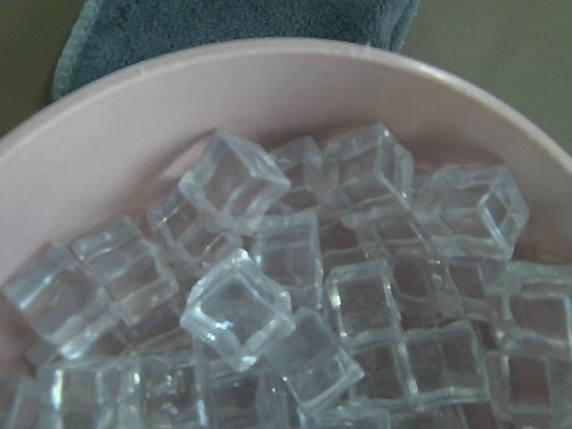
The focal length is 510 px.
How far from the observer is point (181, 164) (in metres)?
0.157

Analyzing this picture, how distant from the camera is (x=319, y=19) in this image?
220 mm

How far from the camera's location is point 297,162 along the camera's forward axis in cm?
16.0

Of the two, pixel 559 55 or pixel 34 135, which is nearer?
pixel 34 135

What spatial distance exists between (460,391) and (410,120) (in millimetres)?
85

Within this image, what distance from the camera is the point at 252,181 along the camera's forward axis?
0.474ft

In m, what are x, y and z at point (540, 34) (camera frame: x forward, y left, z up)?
(0.259, -0.128, 0.091)

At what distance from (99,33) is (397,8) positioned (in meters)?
0.127

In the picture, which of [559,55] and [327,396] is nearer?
[327,396]

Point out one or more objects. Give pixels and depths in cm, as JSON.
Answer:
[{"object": "ice", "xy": [248, 303], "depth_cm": 15.6}]

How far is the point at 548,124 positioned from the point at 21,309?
0.243 metres

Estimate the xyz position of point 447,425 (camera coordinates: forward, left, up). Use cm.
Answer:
(16.0, -5.0, -6.6)

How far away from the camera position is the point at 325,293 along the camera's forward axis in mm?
158

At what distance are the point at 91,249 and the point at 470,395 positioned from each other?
12.3cm

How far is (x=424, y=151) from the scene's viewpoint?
156 mm

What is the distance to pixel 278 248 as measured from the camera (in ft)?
0.513

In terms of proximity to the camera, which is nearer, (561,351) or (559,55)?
(561,351)

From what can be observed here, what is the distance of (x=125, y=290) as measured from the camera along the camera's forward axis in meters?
0.149
